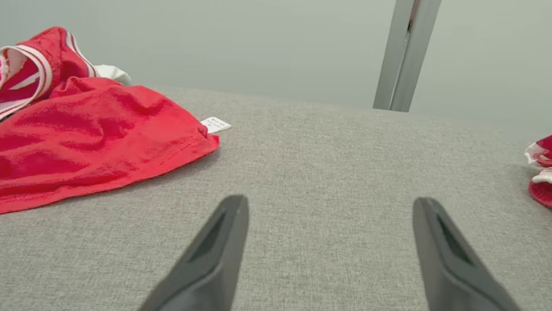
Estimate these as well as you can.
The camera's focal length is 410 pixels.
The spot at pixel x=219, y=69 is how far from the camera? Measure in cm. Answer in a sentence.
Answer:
Along the camera's viewing axis, the spot at pixel x=219, y=69 is 79.1 cm out.
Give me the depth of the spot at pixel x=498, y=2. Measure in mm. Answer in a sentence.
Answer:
From the viewpoint of this photo, the spot at pixel x=498, y=2 is 703 mm away.
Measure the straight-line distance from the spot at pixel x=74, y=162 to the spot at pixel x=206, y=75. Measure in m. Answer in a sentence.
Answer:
Going straight from the spot at pixel x=74, y=162 to the spot at pixel x=206, y=75 covers 0.514 m.
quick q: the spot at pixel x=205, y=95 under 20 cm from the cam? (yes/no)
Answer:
no
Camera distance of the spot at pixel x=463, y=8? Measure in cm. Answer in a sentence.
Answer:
The range from the camera to the spot at pixel x=463, y=8 is 71.2 cm.
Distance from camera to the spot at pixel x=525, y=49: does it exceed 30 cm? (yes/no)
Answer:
yes
